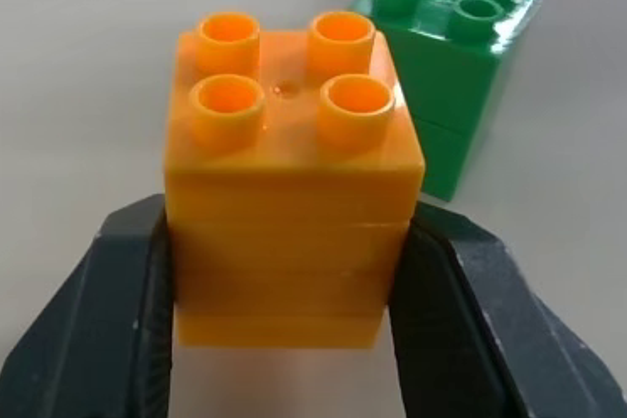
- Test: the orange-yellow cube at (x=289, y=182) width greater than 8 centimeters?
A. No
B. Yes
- A. No
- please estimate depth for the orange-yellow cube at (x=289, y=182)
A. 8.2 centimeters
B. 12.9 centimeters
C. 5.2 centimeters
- A. 8.2 centimeters
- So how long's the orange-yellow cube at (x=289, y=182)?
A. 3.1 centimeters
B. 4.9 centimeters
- B. 4.9 centimeters
